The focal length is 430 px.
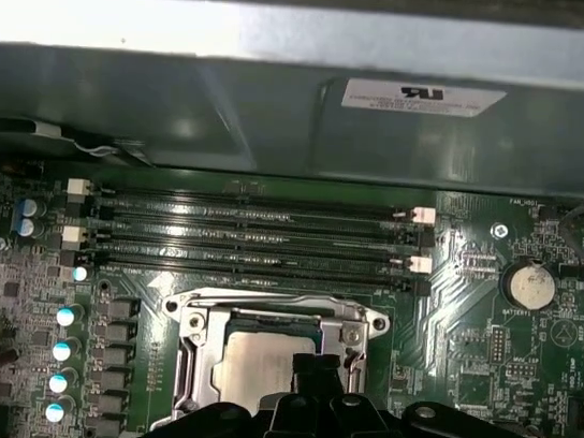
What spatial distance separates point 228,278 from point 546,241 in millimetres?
147

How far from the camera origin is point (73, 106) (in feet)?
0.411

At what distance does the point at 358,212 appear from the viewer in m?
0.194

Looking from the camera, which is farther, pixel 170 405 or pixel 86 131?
pixel 170 405

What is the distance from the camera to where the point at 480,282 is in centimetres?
19.5

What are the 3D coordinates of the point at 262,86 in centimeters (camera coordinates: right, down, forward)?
(-0.6, -2.7, 8.7)

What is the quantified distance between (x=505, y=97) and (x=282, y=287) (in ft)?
0.432

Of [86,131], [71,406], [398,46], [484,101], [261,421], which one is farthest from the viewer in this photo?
[71,406]

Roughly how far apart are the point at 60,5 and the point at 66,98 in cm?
8.0

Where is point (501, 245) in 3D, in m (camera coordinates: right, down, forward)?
(0.096, 0.012, 0.196)

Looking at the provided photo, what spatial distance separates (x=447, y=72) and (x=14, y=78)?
105 mm

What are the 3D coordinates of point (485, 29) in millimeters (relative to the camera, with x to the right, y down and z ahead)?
(22, -21, 47)

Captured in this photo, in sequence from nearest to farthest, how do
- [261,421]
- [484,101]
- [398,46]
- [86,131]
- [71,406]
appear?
[398,46] < [484,101] < [261,421] < [86,131] < [71,406]

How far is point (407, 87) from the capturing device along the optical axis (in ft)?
0.267

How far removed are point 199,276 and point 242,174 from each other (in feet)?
0.165

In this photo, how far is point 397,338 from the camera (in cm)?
19.4

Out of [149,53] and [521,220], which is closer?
[149,53]

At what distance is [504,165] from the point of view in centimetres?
14.4

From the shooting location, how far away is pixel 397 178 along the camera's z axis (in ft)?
0.606

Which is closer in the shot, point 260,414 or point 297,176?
point 260,414

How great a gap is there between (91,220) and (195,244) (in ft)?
0.152

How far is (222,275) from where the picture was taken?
0.633ft

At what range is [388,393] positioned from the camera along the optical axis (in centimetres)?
19.3
